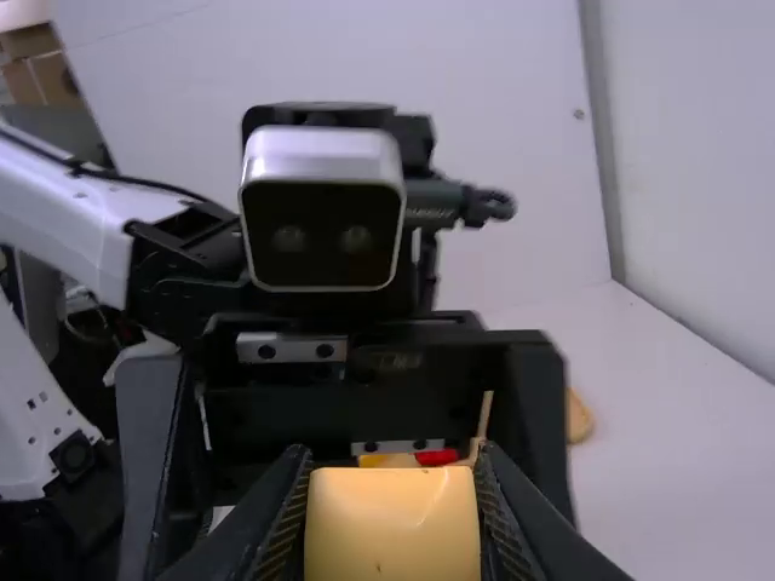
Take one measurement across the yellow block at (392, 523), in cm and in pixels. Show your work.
Physical size ≈ 3.0 cm
Edges: (306, 523), (477, 523)
Size in pixels = 477 − 306 = 171 px
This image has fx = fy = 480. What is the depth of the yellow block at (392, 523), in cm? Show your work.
Distance from the camera = focal length × physical size / size in pixels = 480 × 3.0 / 171 = 8.4 cm
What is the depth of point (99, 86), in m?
0.721
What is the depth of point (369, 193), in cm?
11.4
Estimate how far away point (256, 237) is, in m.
0.119
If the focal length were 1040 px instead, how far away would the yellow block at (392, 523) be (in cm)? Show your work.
Distance from the camera = focal length × physical size / size in pixels = 1040 × 3.0 / 171 = 18.2 cm
